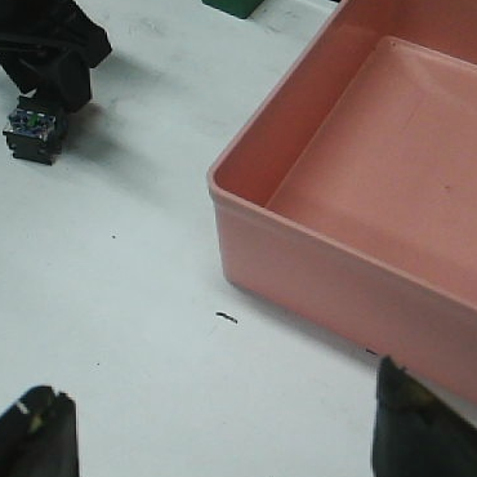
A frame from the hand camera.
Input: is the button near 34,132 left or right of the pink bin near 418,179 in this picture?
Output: left
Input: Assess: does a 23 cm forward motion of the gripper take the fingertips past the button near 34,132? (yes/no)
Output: no
